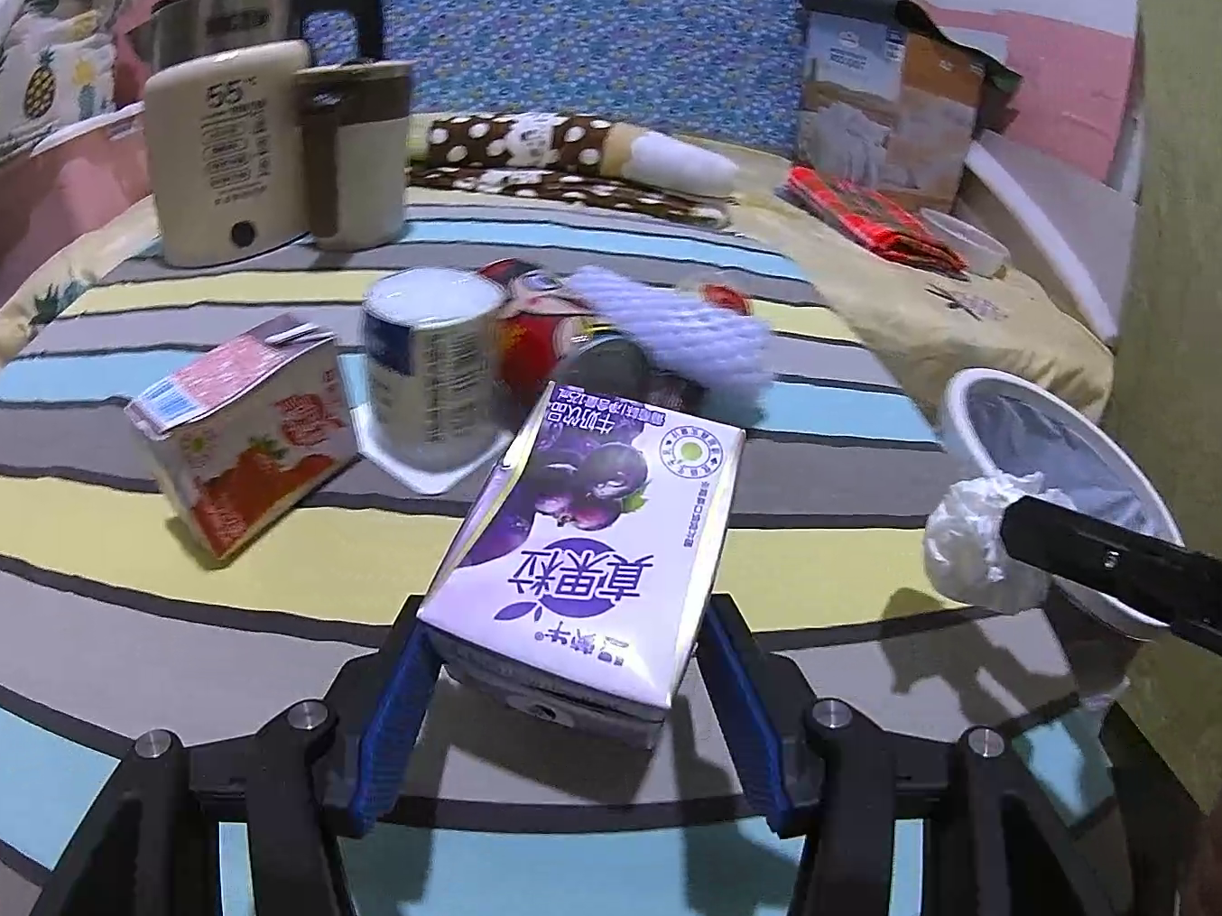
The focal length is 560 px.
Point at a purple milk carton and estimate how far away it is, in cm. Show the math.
Location: (566, 600)
Edge pixels: (465, 519), (707, 594)
Size in the image = √((707 - 465)² + (594 - 519)²) = 253 px
True size ≈ 4.9 cm
Depth = focal length × true size / size in the image = 560 × 4.9 / 253 = 10.8 cm
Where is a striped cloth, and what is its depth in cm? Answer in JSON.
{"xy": [511, 873], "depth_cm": 10.3}
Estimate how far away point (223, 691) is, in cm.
12.4
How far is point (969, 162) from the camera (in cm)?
98.5
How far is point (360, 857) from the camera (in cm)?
9.9
